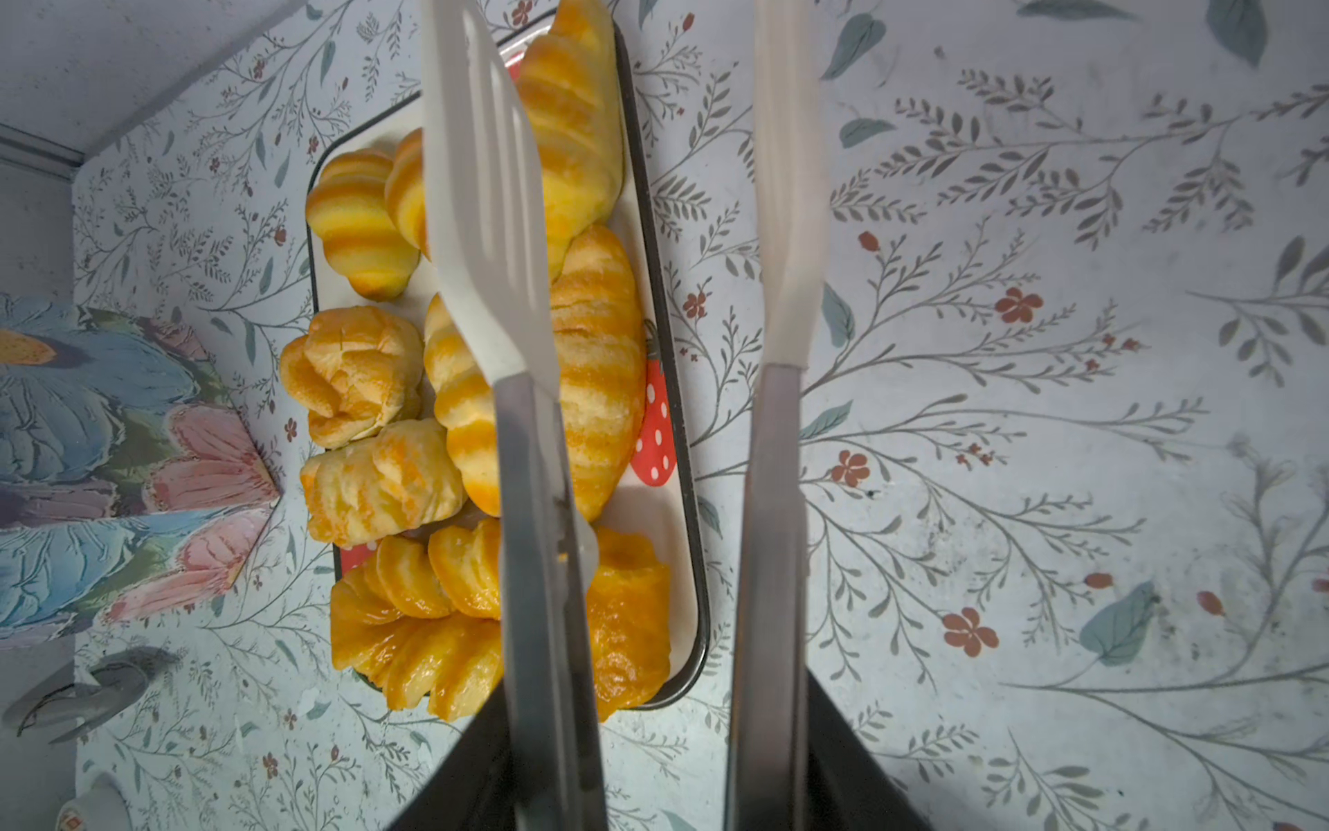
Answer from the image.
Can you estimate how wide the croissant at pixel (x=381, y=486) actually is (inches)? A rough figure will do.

2

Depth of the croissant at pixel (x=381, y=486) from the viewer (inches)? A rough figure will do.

10

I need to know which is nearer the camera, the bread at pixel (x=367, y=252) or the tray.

tray

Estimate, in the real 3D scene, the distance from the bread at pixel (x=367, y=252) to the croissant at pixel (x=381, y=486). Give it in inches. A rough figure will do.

5

